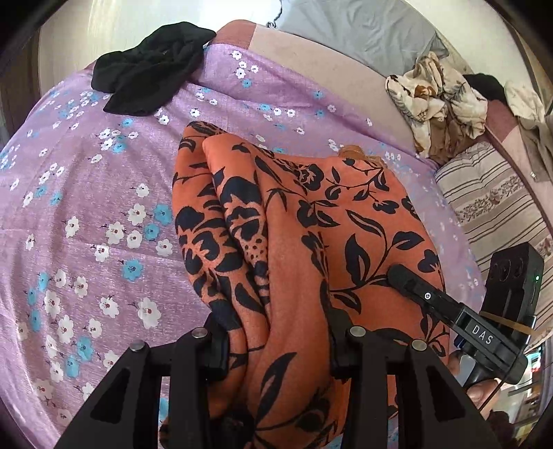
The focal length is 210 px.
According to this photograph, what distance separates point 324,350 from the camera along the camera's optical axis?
7.5 centimetres

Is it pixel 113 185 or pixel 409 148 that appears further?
pixel 409 148

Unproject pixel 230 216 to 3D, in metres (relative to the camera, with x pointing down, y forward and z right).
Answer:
(-0.009, 0.094, -0.021)

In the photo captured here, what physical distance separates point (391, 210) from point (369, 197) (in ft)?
0.09

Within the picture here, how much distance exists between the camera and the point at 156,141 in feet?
0.85

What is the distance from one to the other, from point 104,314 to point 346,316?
0.19 m

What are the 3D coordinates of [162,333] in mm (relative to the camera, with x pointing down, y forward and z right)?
(82, 148, -96)

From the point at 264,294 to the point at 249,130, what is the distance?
0.34m

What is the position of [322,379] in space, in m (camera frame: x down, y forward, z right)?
(0.058, 0.071, 0.019)

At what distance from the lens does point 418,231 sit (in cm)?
16.4

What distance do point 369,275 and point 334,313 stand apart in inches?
2.94

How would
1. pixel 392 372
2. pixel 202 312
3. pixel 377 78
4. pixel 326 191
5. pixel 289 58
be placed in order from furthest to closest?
1. pixel 377 78
2. pixel 289 58
3. pixel 326 191
4. pixel 202 312
5. pixel 392 372

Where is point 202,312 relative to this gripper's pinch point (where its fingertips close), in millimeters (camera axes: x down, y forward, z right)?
(33, 43, -65)

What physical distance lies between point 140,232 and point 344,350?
0.681 feet

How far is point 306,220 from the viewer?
0.11 meters

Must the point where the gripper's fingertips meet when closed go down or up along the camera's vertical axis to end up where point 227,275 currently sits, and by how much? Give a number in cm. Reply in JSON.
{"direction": "up", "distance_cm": 1.9}

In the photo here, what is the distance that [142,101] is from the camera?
28.1cm

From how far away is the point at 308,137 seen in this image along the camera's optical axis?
40.3cm

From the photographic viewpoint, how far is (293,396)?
65 millimetres

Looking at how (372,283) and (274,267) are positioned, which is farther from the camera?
(372,283)

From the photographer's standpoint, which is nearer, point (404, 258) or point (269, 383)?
point (269, 383)

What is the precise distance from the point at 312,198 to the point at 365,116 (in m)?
0.46

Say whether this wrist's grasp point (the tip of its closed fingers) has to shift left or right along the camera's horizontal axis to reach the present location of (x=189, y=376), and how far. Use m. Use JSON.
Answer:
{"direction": "left", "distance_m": 0.028}

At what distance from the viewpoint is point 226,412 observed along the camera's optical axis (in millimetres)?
68

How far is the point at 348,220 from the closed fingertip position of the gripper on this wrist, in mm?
89

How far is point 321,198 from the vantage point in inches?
7.30

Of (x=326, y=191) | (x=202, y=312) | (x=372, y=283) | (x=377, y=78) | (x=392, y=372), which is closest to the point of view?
(x=392, y=372)
